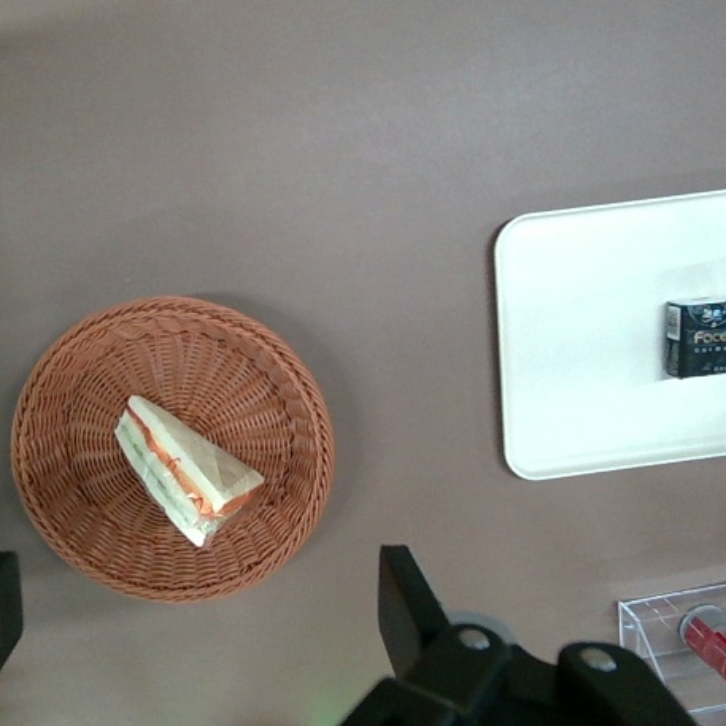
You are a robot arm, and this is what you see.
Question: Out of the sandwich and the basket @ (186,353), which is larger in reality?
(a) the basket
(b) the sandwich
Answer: (a) the basket

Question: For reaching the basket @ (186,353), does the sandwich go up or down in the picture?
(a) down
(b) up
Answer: (b) up

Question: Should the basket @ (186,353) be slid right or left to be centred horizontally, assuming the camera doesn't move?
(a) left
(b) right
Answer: (b) right

